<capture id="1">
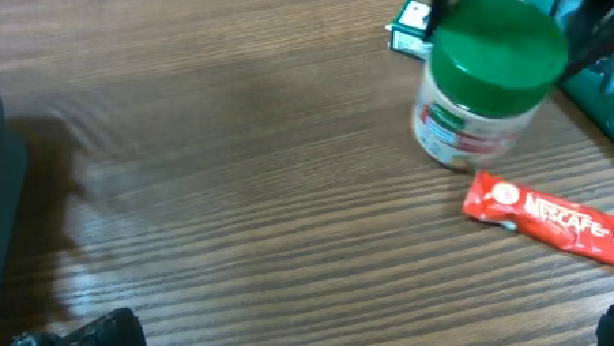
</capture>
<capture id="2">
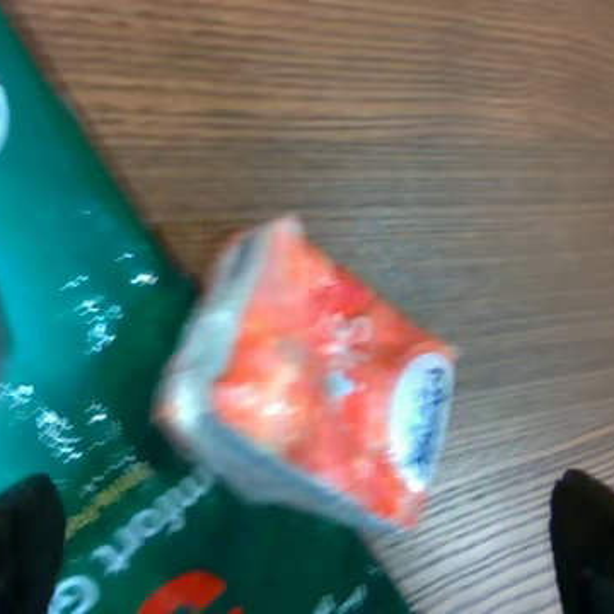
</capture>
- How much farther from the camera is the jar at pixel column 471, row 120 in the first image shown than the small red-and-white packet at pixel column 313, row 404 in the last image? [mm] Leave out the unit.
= 103
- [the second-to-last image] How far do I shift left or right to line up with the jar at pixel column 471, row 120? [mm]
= right 51
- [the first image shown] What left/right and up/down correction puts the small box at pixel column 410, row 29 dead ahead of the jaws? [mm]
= right 25 / up 28
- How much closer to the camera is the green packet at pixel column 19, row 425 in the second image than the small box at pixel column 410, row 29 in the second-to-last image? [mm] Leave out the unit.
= 188
